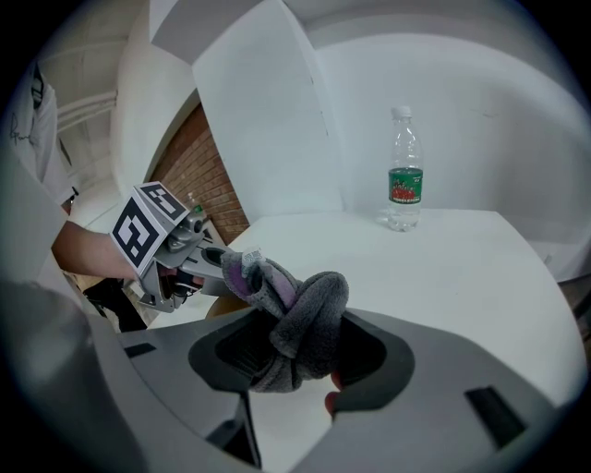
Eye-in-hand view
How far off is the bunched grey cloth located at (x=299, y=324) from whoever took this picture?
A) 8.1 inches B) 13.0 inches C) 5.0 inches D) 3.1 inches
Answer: D)
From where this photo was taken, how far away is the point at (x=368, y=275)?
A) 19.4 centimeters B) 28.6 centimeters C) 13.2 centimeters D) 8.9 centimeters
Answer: A)
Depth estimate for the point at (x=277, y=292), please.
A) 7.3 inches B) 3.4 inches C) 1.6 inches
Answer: B)
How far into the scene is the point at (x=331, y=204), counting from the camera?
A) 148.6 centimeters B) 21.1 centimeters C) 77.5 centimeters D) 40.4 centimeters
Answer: D)
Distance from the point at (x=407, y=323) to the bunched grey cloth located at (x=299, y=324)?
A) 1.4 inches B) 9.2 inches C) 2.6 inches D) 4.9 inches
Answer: C)
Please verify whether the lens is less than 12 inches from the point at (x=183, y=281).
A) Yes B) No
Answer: A)
